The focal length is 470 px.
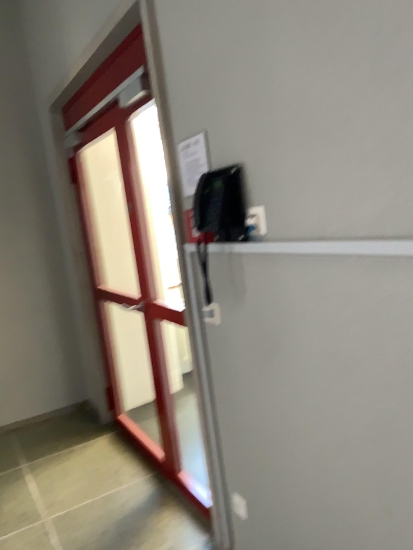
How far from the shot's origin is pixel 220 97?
1.53 meters

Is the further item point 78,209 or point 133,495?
point 78,209

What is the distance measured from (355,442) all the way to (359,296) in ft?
1.37

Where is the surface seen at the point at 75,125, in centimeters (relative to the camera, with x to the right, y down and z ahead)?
(-87, -99, 312)

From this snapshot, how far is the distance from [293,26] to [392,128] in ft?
1.35

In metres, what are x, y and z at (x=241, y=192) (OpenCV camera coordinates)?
(0.12, -0.27, 1.53)

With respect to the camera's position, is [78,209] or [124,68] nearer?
[124,68]

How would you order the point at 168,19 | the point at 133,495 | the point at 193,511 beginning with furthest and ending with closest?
the point at 133,495 → the point at 193,511 → the point at 168,19

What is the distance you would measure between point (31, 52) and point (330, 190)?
10.6 feet

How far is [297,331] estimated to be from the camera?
4.62ft

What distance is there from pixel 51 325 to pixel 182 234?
2.42 m

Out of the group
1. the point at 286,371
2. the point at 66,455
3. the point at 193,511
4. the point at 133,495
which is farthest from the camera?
the point at 66,455

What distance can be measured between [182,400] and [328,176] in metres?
3.13

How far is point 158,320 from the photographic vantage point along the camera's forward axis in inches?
101

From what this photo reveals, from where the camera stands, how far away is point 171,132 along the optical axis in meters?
1.86

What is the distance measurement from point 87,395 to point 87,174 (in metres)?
1.87

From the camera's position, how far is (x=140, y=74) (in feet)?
6.80

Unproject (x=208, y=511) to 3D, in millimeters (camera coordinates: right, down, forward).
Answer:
(12, 1178, 2344)

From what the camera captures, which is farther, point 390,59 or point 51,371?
point 51,371

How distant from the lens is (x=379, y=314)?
1122mm

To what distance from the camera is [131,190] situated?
2499 mm

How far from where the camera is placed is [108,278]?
393 centimetres

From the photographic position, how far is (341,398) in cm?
129
